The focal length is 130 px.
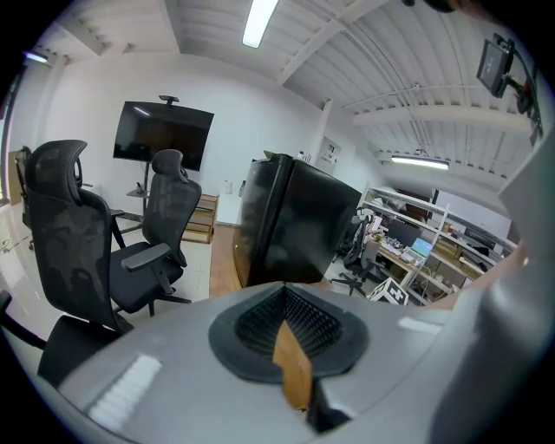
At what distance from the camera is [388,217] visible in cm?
276.3

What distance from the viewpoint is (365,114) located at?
5.656 ft

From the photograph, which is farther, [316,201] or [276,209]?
[316,201]

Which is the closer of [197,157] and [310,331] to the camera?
[310,331]

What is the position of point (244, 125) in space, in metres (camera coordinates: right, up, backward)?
(-0.500, 1.350, -1.590)

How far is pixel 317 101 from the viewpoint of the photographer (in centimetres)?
183.0

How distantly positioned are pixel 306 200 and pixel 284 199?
2.80 inches

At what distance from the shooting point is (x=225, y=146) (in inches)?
63.52

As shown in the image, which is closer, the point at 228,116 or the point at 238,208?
the point at 238,208

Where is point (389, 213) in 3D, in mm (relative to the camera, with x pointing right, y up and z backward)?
(2757, 153, -2691)

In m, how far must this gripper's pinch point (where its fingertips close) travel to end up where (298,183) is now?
0.28

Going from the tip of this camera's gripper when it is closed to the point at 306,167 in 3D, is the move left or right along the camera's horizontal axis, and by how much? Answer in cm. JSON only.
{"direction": "right", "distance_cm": 6.5}

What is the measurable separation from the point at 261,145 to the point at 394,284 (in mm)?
2085

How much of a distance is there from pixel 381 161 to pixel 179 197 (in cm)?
450.7

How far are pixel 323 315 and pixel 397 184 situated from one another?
5.24 metres

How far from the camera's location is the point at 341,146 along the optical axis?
6.990 ft

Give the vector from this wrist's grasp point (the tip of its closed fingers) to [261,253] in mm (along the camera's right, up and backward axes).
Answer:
(-62, -50, -278)

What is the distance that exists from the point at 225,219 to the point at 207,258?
32.72 inches

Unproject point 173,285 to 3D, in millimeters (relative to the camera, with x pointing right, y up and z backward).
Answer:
(-972, -609, -937)

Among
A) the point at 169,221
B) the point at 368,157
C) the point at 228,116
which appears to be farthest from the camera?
the point at 368,157

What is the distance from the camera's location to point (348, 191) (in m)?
0.43

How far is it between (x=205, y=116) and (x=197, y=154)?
1.515ft

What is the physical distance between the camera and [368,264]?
137.5cm

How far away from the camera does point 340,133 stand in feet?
6.64

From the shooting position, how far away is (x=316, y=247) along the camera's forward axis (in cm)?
47.5

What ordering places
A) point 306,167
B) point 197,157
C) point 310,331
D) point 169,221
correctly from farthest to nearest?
1. point 197,157
2. point 169,221
3. point 306,167
4. point 310,331

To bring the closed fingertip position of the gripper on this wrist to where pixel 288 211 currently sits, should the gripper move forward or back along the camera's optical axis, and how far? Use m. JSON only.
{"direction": "forward", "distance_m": 0.255}
